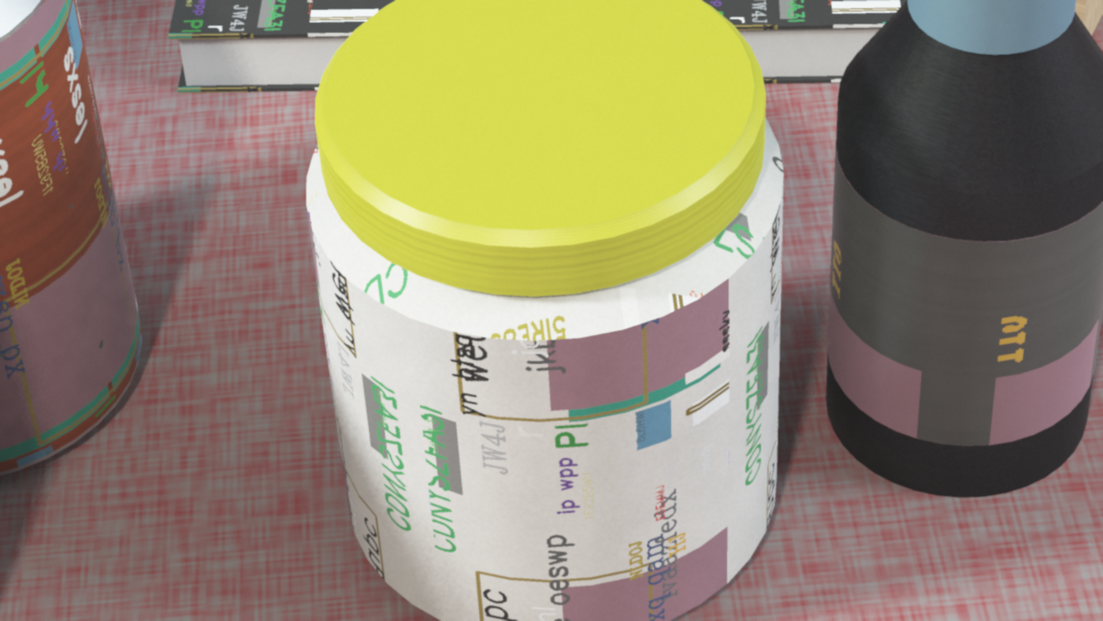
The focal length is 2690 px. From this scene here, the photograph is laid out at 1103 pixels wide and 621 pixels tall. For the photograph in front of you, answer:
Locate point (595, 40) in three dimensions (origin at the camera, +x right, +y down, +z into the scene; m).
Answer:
(0.008, -0.048, 0.479)

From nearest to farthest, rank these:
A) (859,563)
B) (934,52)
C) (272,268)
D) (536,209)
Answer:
(536,209), (934,52), (859,563), (272,268)

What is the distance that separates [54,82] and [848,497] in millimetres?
176

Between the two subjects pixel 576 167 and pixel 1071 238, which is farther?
pixel 1071 238

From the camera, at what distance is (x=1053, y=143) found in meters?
0.48

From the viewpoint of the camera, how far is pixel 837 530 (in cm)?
53.3

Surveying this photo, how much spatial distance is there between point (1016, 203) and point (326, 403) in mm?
158

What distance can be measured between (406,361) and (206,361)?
119mm

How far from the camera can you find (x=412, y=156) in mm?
457

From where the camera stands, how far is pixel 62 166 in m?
0.52

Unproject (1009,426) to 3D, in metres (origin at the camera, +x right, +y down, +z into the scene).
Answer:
(0.089, 0.023, 0.525)

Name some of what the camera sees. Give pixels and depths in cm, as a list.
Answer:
- jar (551, 303): 45.3 cm

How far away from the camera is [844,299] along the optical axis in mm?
524

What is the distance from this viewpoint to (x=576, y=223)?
0.44 meters

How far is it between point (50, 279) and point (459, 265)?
4.44 inches

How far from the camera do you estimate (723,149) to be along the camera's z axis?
0.46 m

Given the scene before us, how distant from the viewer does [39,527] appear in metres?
0.54

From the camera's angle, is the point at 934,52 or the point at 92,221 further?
the point at 92,221
